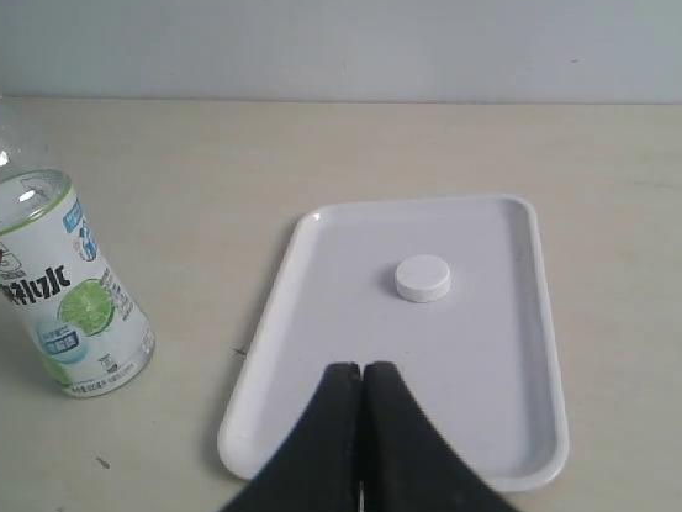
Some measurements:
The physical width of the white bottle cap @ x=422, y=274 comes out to 39 mm.
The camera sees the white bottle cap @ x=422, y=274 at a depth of 437 mm.
